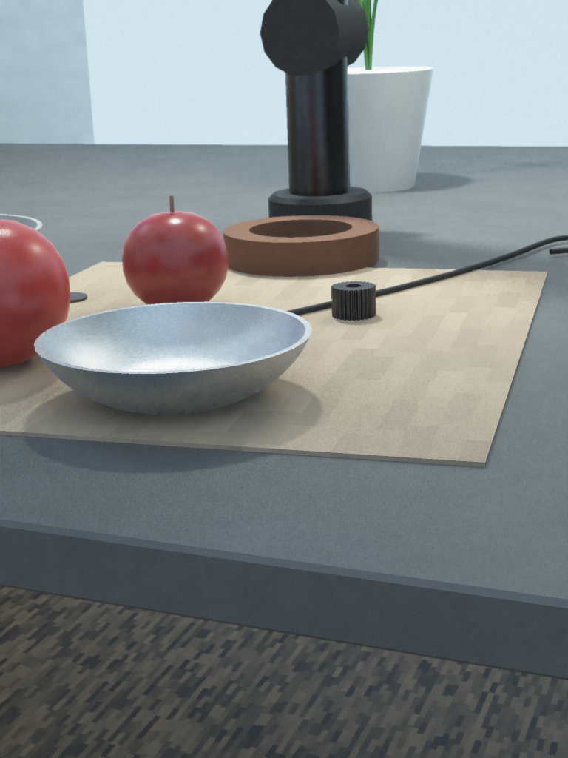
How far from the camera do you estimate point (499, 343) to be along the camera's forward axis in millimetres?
640

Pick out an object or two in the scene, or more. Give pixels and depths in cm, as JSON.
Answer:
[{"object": "bowl", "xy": [174, 349], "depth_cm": 61.3}]

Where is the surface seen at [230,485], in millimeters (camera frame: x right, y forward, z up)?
(-21, 465, -42)

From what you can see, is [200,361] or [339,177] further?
[339,177]

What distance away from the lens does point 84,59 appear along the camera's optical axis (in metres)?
5.537

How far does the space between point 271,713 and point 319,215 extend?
84.4 centimetres

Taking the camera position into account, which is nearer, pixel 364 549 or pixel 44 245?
pixel 364 549

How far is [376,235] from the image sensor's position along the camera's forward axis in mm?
855

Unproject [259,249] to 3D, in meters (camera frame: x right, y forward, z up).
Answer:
(-0.017, 0.826, 0.090)

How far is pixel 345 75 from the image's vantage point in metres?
0.944

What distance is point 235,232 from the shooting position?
0.864 meters

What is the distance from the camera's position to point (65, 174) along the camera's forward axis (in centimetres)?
144.9

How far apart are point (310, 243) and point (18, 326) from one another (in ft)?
0.902

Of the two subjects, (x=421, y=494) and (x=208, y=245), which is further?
(x=208, y=245)

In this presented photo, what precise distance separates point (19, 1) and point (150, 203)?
13.689ft

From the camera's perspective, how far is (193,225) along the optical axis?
0.713 meters

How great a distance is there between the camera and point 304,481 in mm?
466

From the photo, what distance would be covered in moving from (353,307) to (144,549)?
0.310 metres
